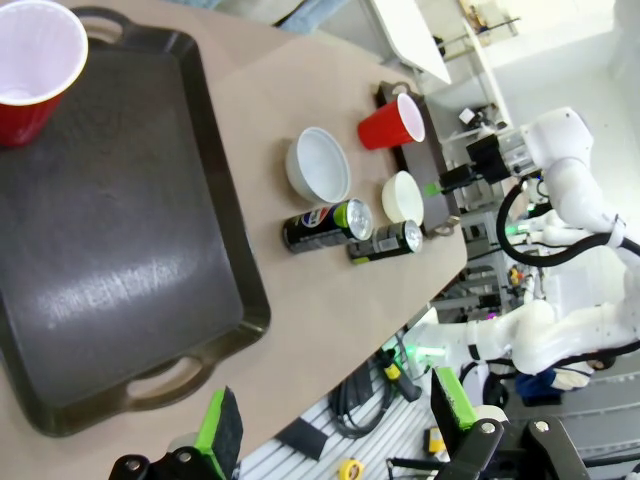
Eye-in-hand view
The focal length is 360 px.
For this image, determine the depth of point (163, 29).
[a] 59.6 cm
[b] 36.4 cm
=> [b] 36.4 cm
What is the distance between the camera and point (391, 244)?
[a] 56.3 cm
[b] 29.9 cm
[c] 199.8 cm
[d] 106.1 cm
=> [a] 56.3 cm
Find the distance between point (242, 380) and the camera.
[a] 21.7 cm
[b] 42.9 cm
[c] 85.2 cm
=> [b] 42.9 cm
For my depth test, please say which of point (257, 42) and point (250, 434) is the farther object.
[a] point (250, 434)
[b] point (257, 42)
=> [b] point (257, 42)
